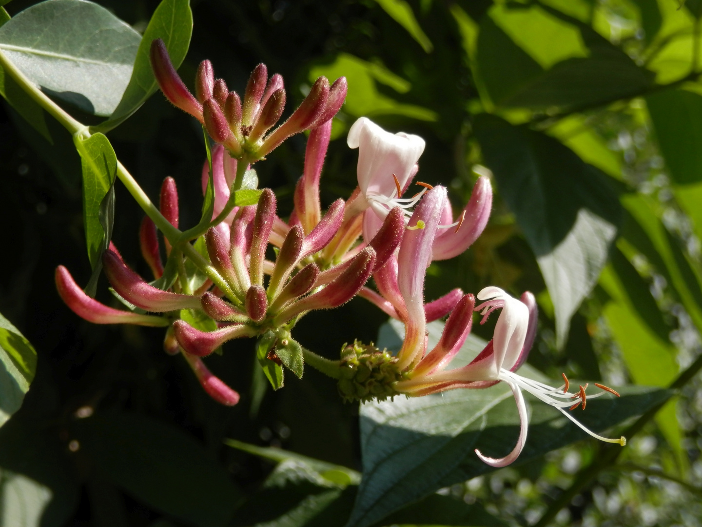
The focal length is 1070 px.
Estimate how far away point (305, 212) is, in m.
0.261
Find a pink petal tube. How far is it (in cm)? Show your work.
Position in the image: (95, 306)
Endpoints: (56, 287), (167, 325)
Apparent size = sqrt((167 - 56)^2 + (325 - 287)^2) = 117 px
Actual size: about 2.5 cm
Distance = focal length * actual size / apparent size = 1070 * 2.5 / 117 = 22.9 cm
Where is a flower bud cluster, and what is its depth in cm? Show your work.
Position in the image: (245, 111)
Endpoints: (161, 89), (328, 120)
Apparent size = sqrt((328 - 161)^2 + (120 - 89)^2) = 170 px
Actual size: about 3.8 cm
Distance = focal length * actual size / apparent size = 1070 * 3.8 / 170 = 23.9 cm
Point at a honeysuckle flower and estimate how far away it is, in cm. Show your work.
Position in the image: (495, 362)
Endpoints: (444, 333), (625, 440)
Apparent size = sqrt((625 - 444)^2 + (440 - 333)^2) = 210 px
Actual size: about 4.7 cm
Distance = focal length * actual size / apparent size = 1070 * 4.7 / 210 = 23.9 cm
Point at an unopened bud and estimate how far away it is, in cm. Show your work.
Position in the image: (143, 289)
Endpoints: (103, 267), (196, 308)
Apparent size = sqrt((196 - 103)^2 + (308 - 267)^2) = 102 px
Actual size: about 2.1 cm
Distance = focal length * actual size / apparent size = 1070 * 2.1 / 102 = 22.0 cm
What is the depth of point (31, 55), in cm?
26.1
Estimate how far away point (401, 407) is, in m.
0.300
